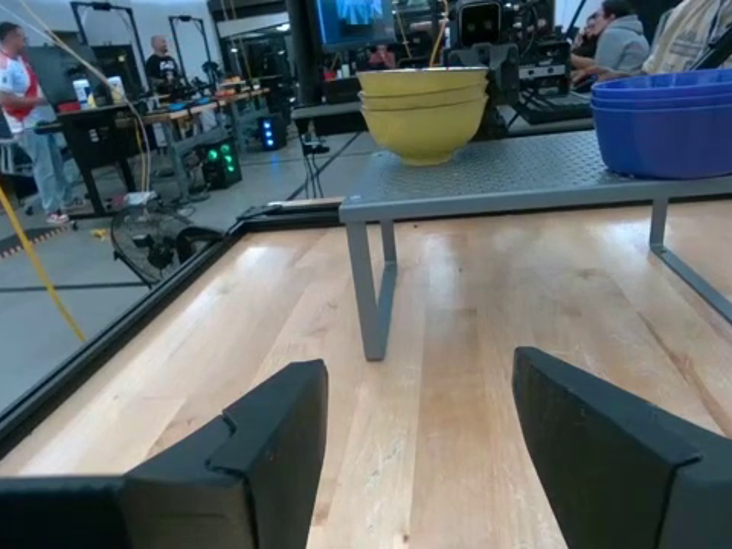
Tell me the distance from the viewpoint to the spot at pixel [5, 430]. No need to be exact.
Answer: Approximately 36 centimetres
Compare the depth of the spot at pixel [697, 218] and the spot at pixel [482, 186]. Which is farther?
Answer: The spot at pixel [697, 218]
Say how far the spot at pixel [5, 430] is from the spot at pixel [107, 150]. No need to be exact.
Answer: Approximately 397 centimetres
Estimate depth: the spot at pixel [531, 504]. No need to be exact.
Answer: Approximately 27 centimetres
I'd like the distance from the camera to the spot at pixel [615, 391]. No need to be exact.
Answer: Approximately 8 centimetres
In this picture, how far from the camera is the spot at pixel [638, 497]? No need to be exact.
Answer: Approximately 6 centimetres
Estimate how far from the lens the spot at pixel [107, 150] is. No need to be exact.
Answer: Approximately 378 centimetres
